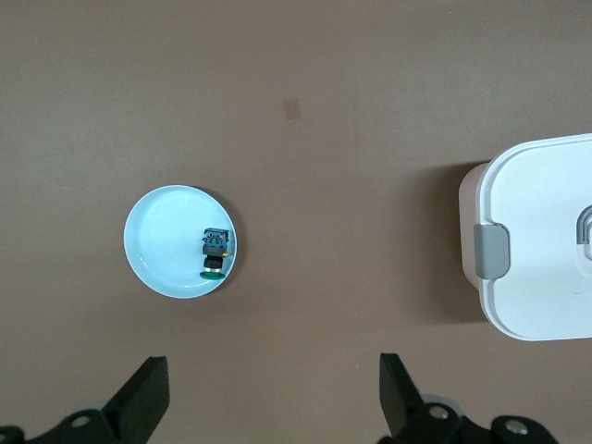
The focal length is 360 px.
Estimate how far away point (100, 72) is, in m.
0.556
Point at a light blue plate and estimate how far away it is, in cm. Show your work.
Position in the image: (167, 222)
Edges: (180, 185), (180, 298)
Apparent size = 298 - 185 = 113 px
True size ≈ 18.4 cm
Depth = focal length · true size / apparent size = 360 · 18.4 / 113 = 58.6 cm
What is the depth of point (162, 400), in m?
0.144
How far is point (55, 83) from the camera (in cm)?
56.3
